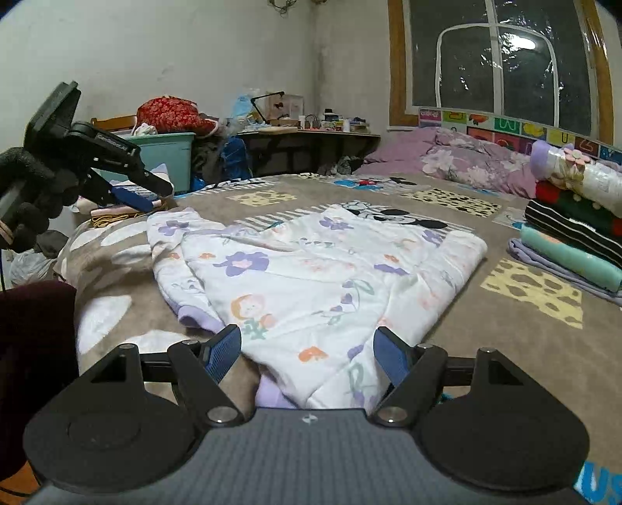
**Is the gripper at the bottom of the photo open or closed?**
The gripper is open, with a wide gap between its two jaws.

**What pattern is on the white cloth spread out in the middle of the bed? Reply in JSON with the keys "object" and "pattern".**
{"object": "white cloth", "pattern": "flowers and hearts"}

**Work out how far the brown cartoon-patterned blanket @ (525, 330) is from the camera's viewpoint. Use feet.**
0.7 feet

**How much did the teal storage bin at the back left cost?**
I can't tell what the bin cost, because a photo doesn't show its price.

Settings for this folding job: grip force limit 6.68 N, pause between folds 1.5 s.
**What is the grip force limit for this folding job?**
The grip force limit is 6.68 N.

**depth from camera for the spot at pixel (238, 63)
Use feet.**
5.5 feet

